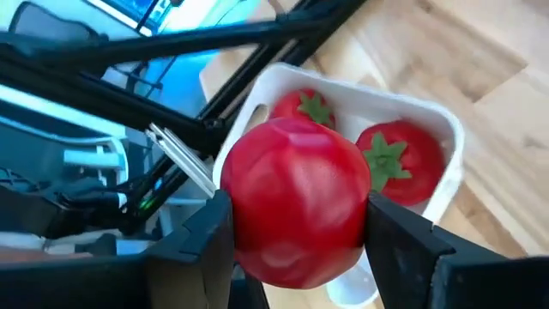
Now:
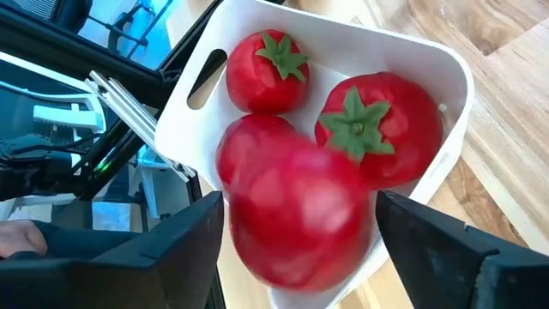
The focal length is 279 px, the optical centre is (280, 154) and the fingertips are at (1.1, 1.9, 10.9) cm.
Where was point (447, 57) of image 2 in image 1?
[443, 116]
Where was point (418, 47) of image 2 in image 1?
[422, 108]
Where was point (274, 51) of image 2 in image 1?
[310, 106]
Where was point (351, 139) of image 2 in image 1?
[377, 169]
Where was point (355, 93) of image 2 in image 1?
[380, 136]
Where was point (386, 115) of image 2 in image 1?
[404, 151]
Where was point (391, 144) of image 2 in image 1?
[409, 172]
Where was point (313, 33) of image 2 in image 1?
[338, 92]
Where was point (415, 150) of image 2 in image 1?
[427, 176]
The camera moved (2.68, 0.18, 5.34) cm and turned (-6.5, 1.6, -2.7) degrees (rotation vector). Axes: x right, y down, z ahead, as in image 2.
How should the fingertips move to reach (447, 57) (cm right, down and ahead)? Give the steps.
Match in image 1: (443, 116)
Lens distortion: small
Without the rotation = (443, 116) rotated by (6.5, -1.6, 2.7) degrees = (438, 92)
Disparity in y = 92 - 57 = 35 px
Pixels from centre = 92 - 154 = -62 px
Depth = (focal length * move down - pixels from centre * move ahead) / disparity = (279 * 0.18 - (-62) * 5.34) / 35 = (50.22 - (-331.08)) / 35 = 381.3 / 35 = 10.9 cm
Right of the camera = (x - centre x) * depth / focal length = (447 - 280) * 10.9 / 279 = 6.5 cm
Down from the camera = (y - centre y) * depth / focal length = (57 - 154) * 10.9 / 279 = -3.8 cm
Offset = (right, down, depth) - fingertips = (6.5, -3.8, 10.9) - (1.1, 1.9, 10.9) = (5.4, -5.7, 0.0) cm
Would the fingertips close on that exact spot? no
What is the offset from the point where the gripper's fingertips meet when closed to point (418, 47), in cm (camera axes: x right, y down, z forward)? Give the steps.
Match in image 1: (422, 108)
Lens distortion: small
Without the rotation = (422, 108) rotated by (6.5, -1.6, 2.7) degrees = (418, 82)
Disparity in y = 82 - 47 = 35 px
Pixels from centre = 82 - 154 = -72 px
Depth = (focal length * move down - pixels from centre * move ahead) / disparity = (279 * 0.18 - (-72) * 5.34) / 35 = (50.22 - (-384.48)) / 35 = 434.7 / 35 = 12.4 cm
Right of the camera = (x - centre x) * depth / focal length = (418 - 280) * 12.4 / 279 = 6.1 cm
Down from the camera = (y - centre y) * depth / focal length = (47 - 154) * 12.4 / 279 = -4.8 cm
Offset = (right, down, depth) - fingertips = (6.1, -4.8, 12.4) - (1.1, 1.9, 10.9) = (5.0, -6.7, 1.5) cm
Would the fingertips close on that exact spot? no
